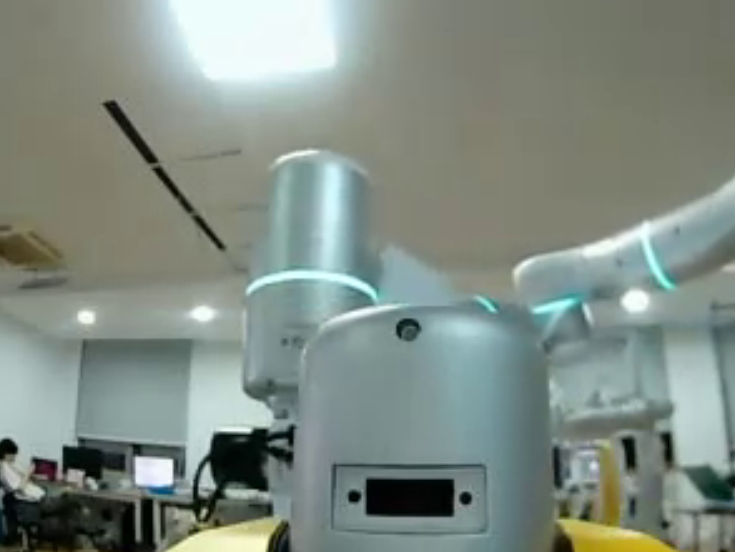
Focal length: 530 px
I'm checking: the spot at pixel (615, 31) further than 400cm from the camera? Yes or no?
no
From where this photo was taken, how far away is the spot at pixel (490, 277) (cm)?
428.2cm
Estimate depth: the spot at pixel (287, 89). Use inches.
92.6in
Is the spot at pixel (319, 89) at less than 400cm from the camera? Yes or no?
yes
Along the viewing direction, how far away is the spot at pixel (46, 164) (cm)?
274.4cm
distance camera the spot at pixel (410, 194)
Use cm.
321.2cm
